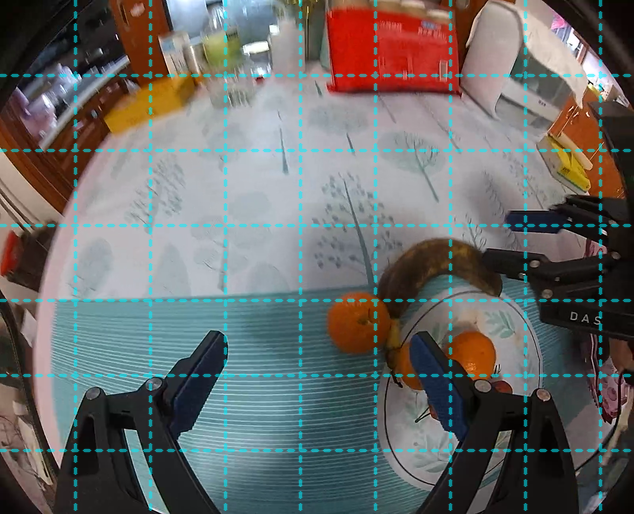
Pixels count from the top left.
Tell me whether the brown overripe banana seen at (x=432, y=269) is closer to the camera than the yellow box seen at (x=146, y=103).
yes
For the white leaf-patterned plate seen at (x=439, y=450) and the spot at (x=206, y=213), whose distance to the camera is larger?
the spot at (x=206, y=213)
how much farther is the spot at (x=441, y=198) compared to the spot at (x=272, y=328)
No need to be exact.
approximately 5 centimetres
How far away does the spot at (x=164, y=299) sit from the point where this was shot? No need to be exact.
approximately 19 centimetres
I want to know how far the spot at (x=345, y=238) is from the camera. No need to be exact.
approximately 22 centimetres
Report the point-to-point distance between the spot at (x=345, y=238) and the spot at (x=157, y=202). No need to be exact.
approximately 22 centimetres
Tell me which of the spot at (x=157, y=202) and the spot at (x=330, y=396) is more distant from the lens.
the spot at (x=157, y=202)
